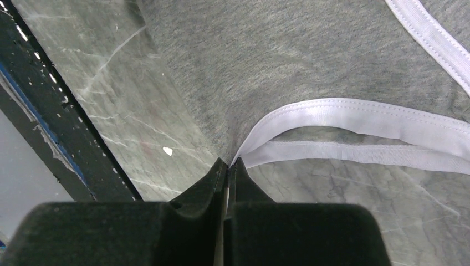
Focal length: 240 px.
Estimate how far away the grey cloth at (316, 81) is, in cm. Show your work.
Actual size ~ 15.8 cm
Endpoints: (174, 81), (454, 81)
Apparent size = 454 - 174 = 280 px
Distance from the camera = focal length * actual size / apparent size = 240 * 15.8 / 280 = 13.5 cm
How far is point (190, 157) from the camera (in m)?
0.20
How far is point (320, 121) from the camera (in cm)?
14.8
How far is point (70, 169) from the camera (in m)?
0.28
